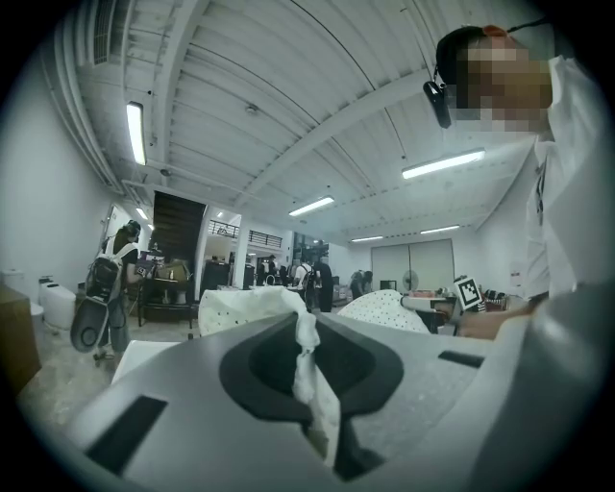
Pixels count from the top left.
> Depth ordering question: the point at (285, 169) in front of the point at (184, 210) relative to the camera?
yes
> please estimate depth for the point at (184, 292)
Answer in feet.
7.5
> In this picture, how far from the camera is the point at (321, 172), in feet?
7.7
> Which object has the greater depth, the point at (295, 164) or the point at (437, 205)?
point at (437, 205)
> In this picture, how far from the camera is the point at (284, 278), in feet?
14.2
